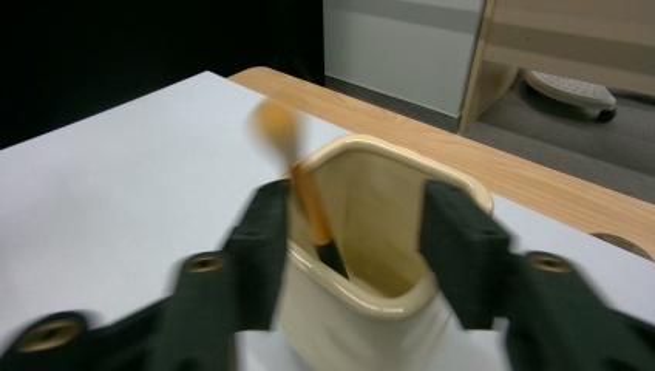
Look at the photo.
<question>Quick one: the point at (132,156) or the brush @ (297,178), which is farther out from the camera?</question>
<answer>the point at (132,156)</answer>
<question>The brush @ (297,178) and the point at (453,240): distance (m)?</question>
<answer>approx. 0.056 m</answer>
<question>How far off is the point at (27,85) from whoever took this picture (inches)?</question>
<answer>approx. 34.0 in</answer>
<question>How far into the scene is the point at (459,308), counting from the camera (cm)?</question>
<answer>approx. 7.7 cm</answer>
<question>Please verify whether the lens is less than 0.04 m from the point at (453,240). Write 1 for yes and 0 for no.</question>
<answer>0</answer>
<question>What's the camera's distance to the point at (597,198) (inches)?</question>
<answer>approx. 11.9 in</answer>
